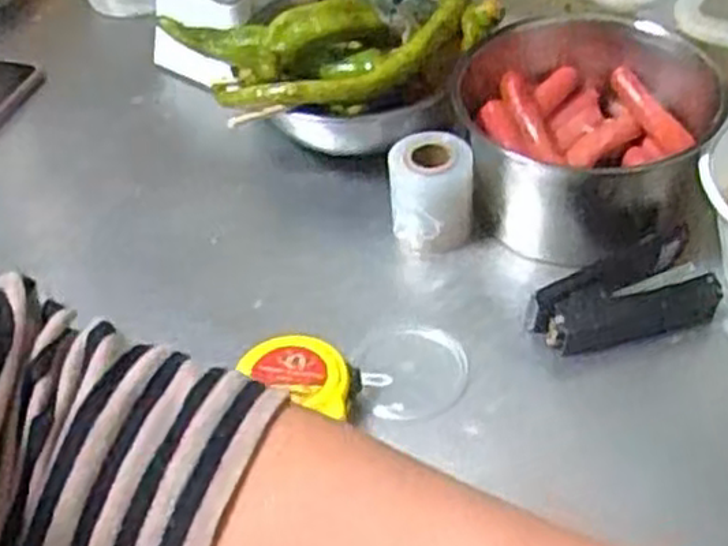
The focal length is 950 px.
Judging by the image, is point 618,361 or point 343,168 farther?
point 343,168

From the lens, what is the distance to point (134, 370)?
0.25 metres

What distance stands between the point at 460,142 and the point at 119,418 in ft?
1.36

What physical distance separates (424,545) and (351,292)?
39.9 cm

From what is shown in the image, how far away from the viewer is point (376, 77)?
25.76 inches

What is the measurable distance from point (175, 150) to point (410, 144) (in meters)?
0.23

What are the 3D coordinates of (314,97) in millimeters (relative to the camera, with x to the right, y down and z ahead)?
(-34, -121, 657)

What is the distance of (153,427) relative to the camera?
0.789 feet

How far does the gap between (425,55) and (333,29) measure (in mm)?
67

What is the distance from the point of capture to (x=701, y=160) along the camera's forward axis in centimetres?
55.9

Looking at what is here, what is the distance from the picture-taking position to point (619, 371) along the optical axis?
57.3cm

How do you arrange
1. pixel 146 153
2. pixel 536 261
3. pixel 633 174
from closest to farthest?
pixel 633 174
pixel 536 261
pixel 146 153

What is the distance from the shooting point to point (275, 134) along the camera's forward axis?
0.72 m

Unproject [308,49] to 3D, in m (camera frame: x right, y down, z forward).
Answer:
(-0.039, -0.158, 0.677)

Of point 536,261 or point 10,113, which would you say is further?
point 10,113

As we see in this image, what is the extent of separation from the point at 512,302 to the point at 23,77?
0.50 meters

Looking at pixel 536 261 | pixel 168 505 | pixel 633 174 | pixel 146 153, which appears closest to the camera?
pixel 168 505

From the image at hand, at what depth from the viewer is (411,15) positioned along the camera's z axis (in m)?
0.78

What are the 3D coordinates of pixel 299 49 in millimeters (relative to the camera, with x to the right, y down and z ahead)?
(-45, -158, 678)

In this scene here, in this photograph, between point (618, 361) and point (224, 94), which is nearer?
point (618, 361)

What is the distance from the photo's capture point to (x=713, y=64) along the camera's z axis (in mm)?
643

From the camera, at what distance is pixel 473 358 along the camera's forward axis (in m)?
0.58
